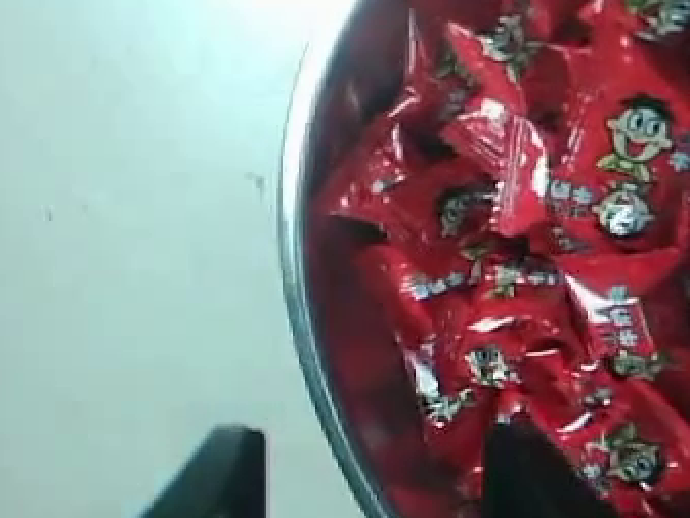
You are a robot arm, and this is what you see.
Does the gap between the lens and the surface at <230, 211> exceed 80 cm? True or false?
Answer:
false
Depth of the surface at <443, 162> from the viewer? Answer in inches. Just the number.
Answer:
9.4
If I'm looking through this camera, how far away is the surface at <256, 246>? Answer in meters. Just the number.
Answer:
0.336
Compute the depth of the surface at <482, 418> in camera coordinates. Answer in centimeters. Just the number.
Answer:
27.1
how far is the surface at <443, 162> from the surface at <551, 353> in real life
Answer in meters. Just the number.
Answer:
0.054
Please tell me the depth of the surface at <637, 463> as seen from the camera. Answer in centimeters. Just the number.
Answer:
22.6
